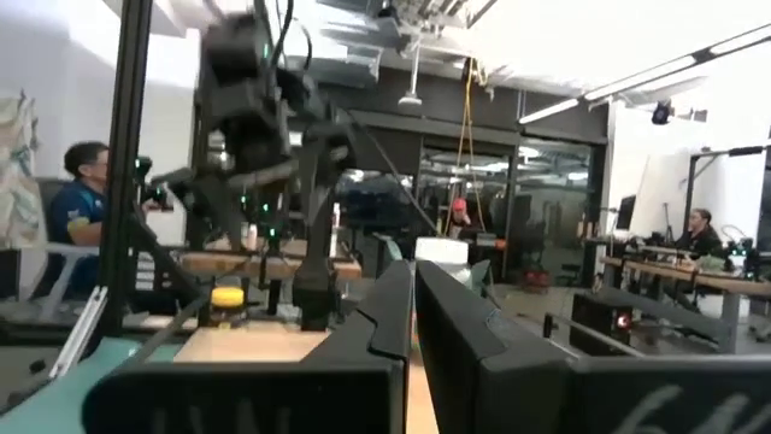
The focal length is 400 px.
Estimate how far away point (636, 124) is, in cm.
443.1
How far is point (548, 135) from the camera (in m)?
4.628
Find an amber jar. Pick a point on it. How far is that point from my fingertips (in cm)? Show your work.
Where the fingertips would meet: at (422, 281), depth ≈ 10.9 cm
Amber jar: at (229, 306), depth ≈ 63.0 cm
Ahead = object depth - fingertip depth = 63.0 - 10.9 = 52.1 cm
Right of the fingertips ≈ -25.8 cm
Down from the fingertips ≈ 12.9 cm
Straight-line distance = √(ahead² + right² + down²) = √(52.1² + (-25.8)² + 12.9²) = 59.6 cm
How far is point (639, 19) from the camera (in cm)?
333.4
